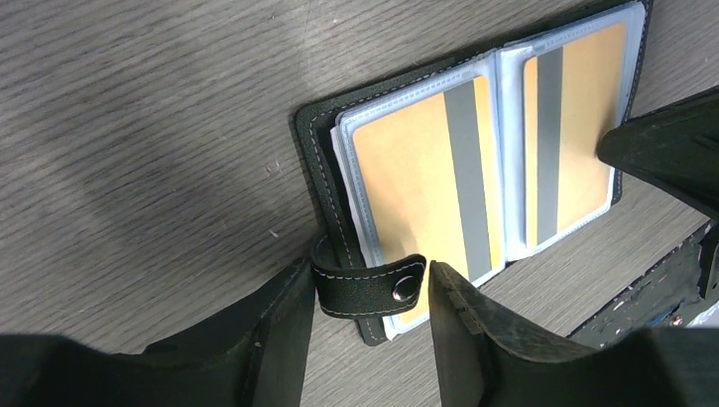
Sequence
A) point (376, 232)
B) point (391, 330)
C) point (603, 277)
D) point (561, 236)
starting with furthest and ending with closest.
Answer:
point (603, 277) → point (561, 236) → point (391, 330) → point (376, 232)

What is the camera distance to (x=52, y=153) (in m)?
0.105

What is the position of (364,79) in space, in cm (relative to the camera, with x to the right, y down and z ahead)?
(0.2, -3.9, 13.5)

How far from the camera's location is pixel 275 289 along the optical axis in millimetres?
111

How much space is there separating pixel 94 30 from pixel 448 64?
3.99 inches

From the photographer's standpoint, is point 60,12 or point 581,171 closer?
point 60,12

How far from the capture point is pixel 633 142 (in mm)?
169

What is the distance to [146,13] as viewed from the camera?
0.104m

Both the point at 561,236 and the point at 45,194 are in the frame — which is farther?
the point at 561,236

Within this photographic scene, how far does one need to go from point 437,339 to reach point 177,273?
0.263 ft

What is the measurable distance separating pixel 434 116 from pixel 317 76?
0.134 feet

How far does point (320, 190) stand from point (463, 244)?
0.068 m

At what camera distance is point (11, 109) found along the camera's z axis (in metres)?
0.099

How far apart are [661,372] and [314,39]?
0.379 ft

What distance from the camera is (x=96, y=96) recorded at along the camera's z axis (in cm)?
10.5

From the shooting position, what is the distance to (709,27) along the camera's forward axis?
0.685 feet

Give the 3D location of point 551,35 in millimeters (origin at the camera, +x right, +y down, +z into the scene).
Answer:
(69, -60, 152)

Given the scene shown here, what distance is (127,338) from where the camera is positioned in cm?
13.2

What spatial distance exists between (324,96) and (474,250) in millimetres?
90

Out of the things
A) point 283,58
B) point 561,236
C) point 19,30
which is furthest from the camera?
point 561,236

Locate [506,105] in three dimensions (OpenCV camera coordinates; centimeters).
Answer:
(5.3, -3.5, 15.4)

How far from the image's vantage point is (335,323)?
169 mm

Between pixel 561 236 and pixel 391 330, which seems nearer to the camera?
pixel 391 330
